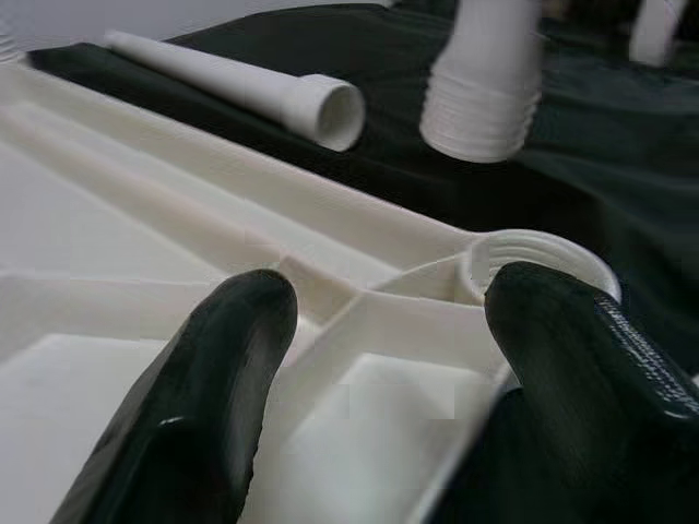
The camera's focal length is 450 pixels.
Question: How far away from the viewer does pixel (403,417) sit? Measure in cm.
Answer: approx. 14.6cm

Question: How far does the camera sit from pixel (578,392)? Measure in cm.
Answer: approx. 6.8cm

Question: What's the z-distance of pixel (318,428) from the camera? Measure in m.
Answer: approx. 0.145m

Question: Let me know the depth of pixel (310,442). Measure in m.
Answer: approx. 0.141m

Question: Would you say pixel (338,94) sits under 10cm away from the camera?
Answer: no

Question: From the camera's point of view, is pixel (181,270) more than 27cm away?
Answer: no

